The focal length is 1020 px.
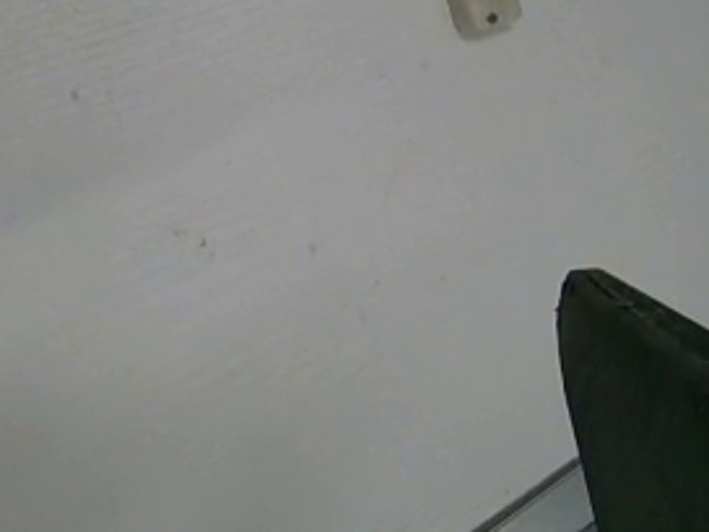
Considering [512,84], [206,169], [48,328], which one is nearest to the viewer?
[48,328]

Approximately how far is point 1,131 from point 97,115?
2.6cm

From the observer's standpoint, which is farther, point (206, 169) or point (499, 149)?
point (499, 149)

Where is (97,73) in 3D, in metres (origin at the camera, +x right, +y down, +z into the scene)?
(-0.070, -0.052, 0.267)

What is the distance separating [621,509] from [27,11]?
199mm

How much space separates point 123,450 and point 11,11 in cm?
12.0

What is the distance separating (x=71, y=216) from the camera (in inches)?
10.40

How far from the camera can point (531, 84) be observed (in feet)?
1.141

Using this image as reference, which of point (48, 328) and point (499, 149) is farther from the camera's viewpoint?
point (499, 149)

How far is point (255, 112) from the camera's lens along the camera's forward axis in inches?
11.52

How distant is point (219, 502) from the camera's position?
0.289 m

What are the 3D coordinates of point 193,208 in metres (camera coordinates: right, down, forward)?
(-0.045, -0.016, 0.283)

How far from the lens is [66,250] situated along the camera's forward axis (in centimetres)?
26.4

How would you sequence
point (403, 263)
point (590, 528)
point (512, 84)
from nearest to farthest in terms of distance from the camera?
1. point (403, 263)
2. point (512, 84)
3. point (590, 528)

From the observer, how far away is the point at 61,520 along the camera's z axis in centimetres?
26.5

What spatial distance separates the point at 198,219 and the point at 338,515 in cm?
9.9

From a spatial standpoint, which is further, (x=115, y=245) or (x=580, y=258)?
(x=580, y=258)

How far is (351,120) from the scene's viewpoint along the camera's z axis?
1.017ft

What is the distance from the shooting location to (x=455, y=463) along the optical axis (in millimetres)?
333

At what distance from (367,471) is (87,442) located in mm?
89

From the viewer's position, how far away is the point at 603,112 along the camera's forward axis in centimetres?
36.6

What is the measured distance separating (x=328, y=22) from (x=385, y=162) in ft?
0.154

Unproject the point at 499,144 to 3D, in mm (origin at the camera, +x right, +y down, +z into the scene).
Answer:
(48, -41, 341)
